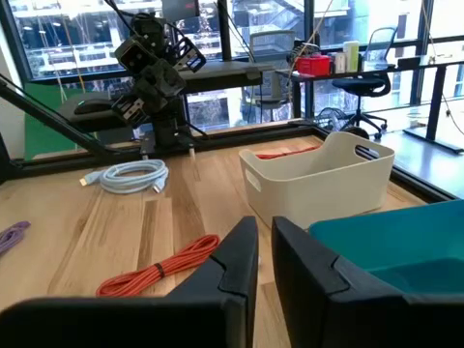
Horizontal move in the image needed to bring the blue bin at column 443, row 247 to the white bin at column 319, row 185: left.
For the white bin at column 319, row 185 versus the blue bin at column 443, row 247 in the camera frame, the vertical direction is up.
